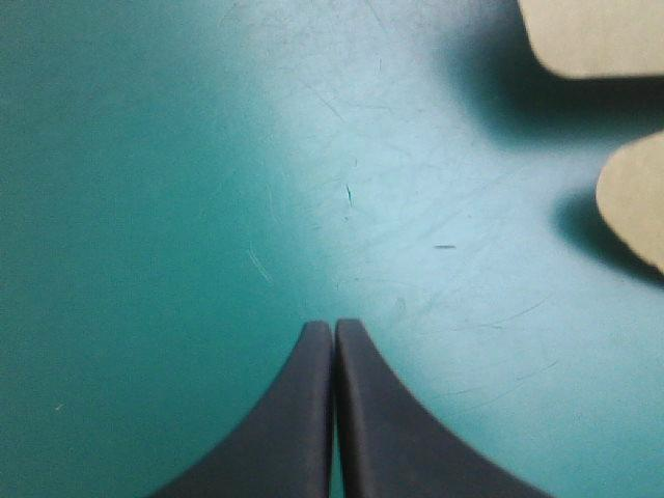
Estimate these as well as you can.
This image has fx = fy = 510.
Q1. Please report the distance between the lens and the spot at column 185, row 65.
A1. 0.266 m

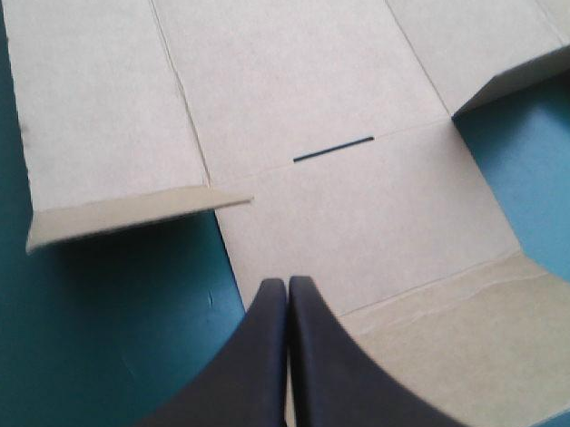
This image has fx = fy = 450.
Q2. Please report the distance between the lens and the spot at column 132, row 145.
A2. 0.290 m

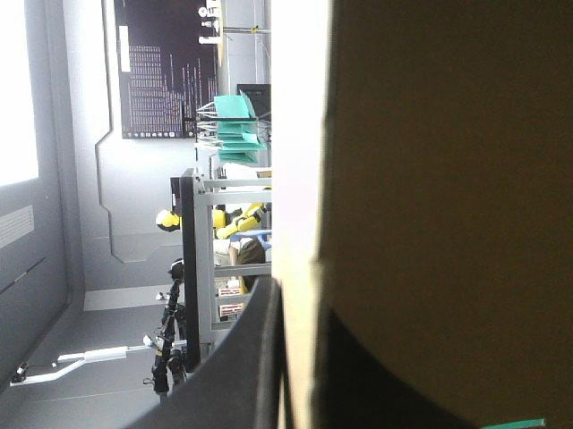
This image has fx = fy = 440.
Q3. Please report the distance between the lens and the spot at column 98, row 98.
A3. 5.871 m

